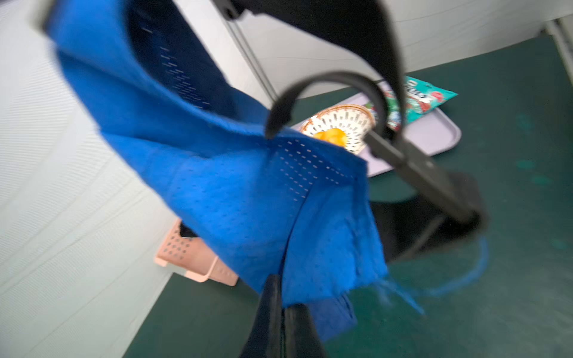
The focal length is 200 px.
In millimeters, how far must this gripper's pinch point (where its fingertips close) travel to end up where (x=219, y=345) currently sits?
368

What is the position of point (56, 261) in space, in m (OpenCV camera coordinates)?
(-0.425, 0.156, 0.376)

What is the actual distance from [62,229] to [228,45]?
0.633 m

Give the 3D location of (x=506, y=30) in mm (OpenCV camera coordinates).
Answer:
(489, -290, 437)

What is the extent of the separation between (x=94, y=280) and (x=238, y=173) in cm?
51.7

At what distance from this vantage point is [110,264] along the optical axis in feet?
1.446

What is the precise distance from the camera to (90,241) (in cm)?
41.4

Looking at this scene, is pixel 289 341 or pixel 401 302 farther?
pixel 401 302

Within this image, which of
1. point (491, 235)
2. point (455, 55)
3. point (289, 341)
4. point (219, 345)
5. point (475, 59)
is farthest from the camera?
point (455, 55)

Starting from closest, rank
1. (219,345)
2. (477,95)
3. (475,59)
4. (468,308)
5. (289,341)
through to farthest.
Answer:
(289,341) → (468,308) → (219,345) → (477,95) → (475,59)

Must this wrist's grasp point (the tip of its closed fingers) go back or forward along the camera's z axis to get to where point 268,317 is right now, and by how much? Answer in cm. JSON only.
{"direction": "back", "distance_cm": 3.1}

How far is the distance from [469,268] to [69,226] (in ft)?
2.194

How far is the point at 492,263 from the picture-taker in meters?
0.248

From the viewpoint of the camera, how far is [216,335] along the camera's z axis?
368mm

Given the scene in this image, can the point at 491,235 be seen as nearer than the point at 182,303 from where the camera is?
Yes

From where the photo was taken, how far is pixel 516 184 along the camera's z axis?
0.282 m

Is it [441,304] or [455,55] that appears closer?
[441,304]

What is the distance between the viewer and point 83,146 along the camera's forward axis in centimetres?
40.6

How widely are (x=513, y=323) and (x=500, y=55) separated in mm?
482

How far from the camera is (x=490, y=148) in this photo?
1.069ft

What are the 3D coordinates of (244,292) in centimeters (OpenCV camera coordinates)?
(-7.4, 21.8, 39.0)

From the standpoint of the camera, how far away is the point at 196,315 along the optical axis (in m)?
0.414

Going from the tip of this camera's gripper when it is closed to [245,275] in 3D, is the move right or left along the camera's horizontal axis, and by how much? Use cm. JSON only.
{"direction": "left", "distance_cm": 2.3}

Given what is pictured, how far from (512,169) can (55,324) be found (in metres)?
0.810

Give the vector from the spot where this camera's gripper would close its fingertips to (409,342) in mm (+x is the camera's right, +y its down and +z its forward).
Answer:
(153, 142, 149)

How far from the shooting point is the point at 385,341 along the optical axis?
0.835 ft

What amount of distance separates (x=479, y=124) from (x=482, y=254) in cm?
22.5
